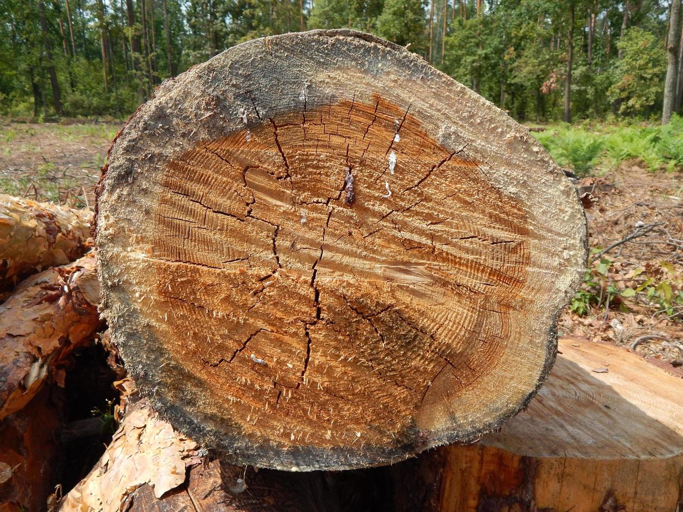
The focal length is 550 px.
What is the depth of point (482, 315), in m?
0.479
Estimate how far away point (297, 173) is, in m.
0.469
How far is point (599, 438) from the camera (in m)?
0.579
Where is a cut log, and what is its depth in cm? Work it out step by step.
Location: (332, 255)
Edge pixels: (100, 214), (571, 293)
Span in the image = √((571 - 100)² + (293 - 214)²) = 478 px
True span ≈ 41.0 cm
Depth = focal length × true span / span in the image = 550 × 41.0 / 478 = 47.2 cm
